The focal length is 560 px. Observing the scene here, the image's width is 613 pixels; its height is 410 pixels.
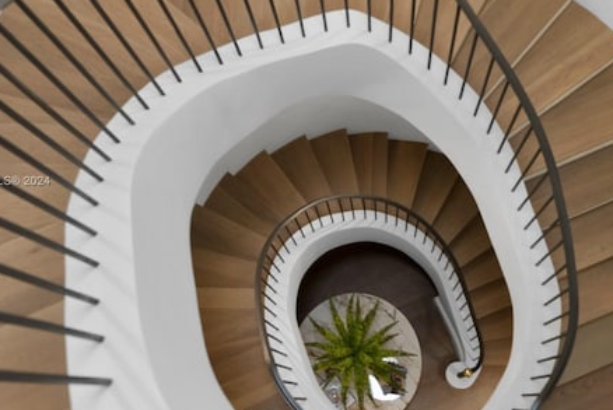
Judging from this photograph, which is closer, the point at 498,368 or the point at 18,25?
the point at 18,25

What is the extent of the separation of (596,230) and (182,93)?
3360 mm

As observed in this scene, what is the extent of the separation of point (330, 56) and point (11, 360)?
2.81 meters

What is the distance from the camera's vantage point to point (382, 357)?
7507 mm

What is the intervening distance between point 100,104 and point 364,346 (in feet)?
17.1

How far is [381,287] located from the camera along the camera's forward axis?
26.8ft

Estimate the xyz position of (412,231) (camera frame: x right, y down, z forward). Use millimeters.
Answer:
(1347, 335, 7156)

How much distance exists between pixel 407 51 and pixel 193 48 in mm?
1535

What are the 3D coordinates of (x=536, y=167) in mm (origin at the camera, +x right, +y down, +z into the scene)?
(1746, -288, 4219)

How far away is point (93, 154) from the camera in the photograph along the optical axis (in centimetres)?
323

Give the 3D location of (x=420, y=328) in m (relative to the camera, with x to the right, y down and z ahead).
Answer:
(1.60, 1.73, 7.95)

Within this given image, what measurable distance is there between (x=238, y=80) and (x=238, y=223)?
2.50 meters

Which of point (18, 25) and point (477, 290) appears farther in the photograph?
point (477, 290)

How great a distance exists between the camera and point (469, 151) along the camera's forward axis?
438 cm

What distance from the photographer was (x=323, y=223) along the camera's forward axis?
279 inches

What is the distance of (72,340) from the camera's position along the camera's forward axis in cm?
264

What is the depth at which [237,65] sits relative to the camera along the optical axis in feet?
12.7

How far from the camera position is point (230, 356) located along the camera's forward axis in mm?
5406

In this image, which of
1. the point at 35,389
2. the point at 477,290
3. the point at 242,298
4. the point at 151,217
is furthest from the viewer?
the point at 477,290

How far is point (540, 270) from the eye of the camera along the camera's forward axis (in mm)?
4309

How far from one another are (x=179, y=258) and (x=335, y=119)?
3238 millimetres

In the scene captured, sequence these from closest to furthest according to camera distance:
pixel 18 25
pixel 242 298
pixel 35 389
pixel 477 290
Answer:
pixel 35 389 → pixel 18 25 → pixel 242 298 → pixel 477 290

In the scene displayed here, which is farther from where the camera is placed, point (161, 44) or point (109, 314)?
point (161, 44)
